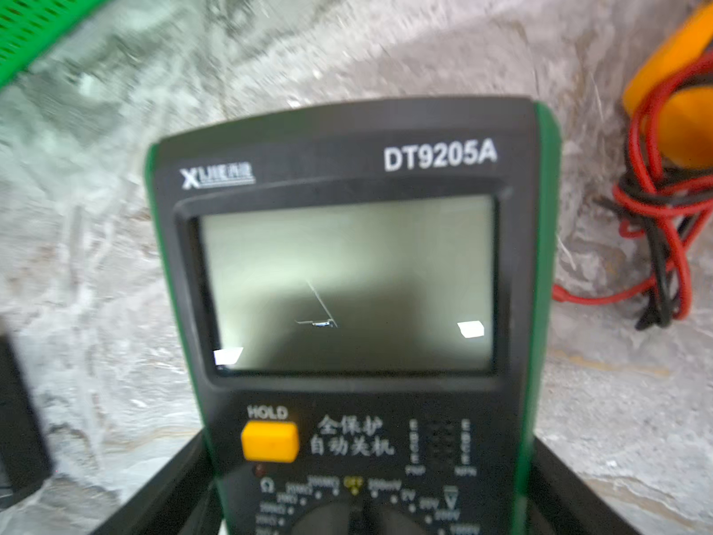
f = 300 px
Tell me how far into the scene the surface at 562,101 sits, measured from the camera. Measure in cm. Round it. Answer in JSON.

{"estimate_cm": 13}

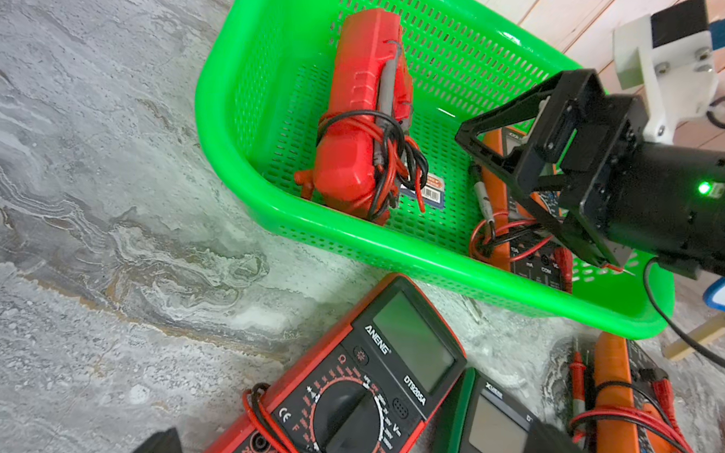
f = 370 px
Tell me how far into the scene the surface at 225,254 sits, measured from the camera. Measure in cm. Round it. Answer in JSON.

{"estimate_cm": 26}

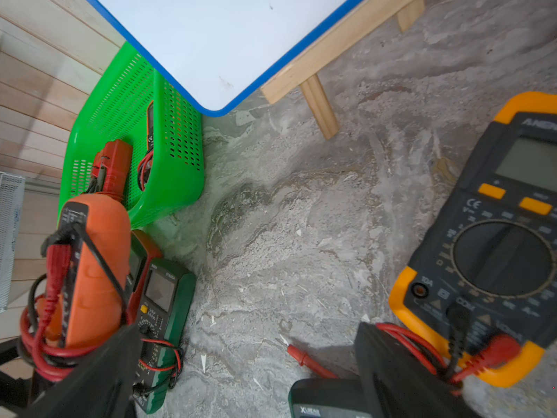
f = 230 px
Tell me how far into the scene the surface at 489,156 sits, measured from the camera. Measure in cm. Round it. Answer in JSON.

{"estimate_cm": 15}

